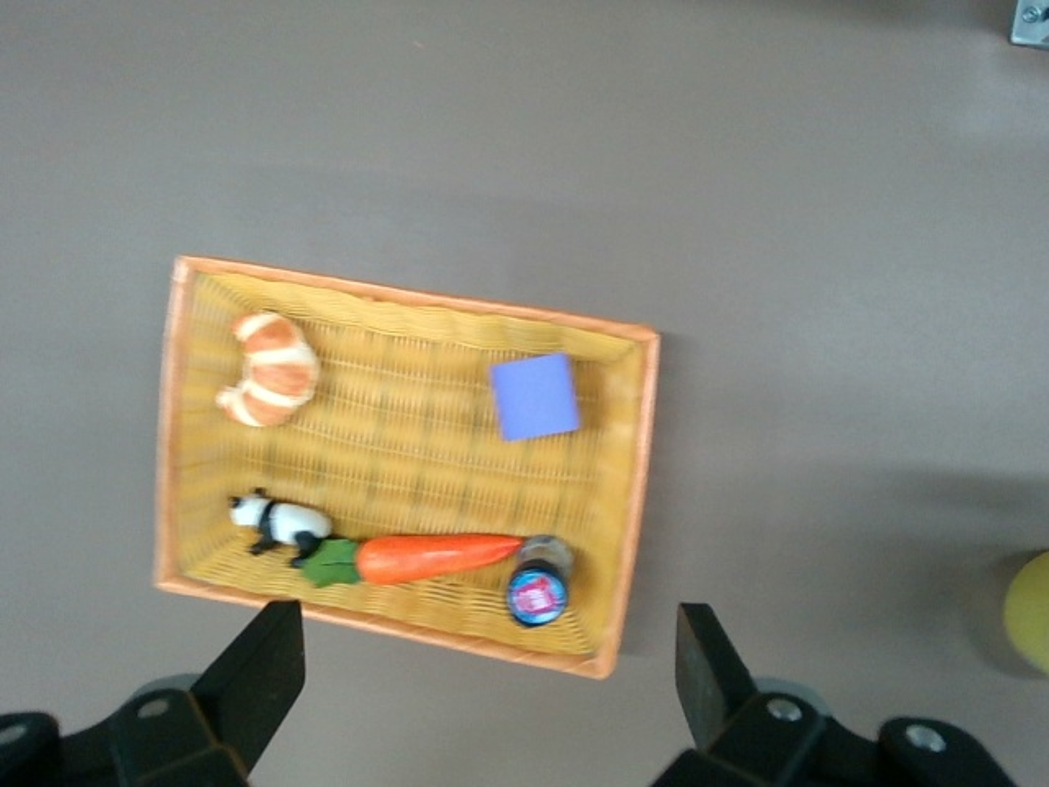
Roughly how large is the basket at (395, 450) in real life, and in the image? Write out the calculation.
Physical span ~ 40.1 cm
Opposite edges: (160, 429), (641, 505)
Apparent span = sqrt((641 - 160)**2 + (505 - 429)**2) = 487 px
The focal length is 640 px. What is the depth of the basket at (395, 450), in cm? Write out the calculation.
Distance = focal length * physical span / apparent span = 640 * 40.1 / 487 = 52.7 cm
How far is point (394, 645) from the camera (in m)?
0.595
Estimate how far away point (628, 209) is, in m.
0.541
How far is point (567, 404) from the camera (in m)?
0.487
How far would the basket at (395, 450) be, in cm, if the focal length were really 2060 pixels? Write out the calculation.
Distance = focal length * physical span / apparent span = 2060 * 40.1 / 487 = 169.6 cm
